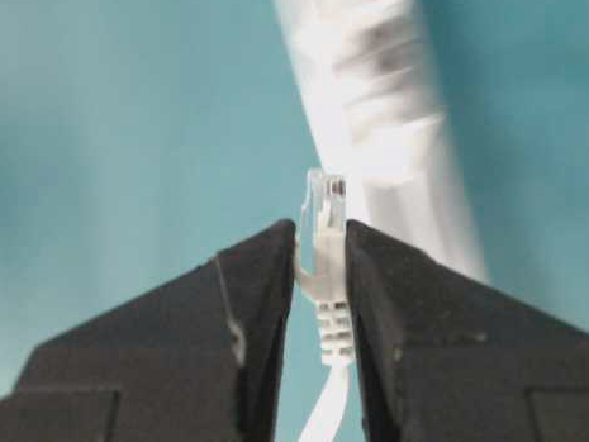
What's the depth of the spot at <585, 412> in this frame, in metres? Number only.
0.075
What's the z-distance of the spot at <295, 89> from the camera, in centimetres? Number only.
25.2
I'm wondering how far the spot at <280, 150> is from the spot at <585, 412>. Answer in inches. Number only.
7.3
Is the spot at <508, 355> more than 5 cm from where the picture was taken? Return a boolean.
true
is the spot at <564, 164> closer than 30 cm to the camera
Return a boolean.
true
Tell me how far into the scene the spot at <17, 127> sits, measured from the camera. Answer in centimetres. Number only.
25.6
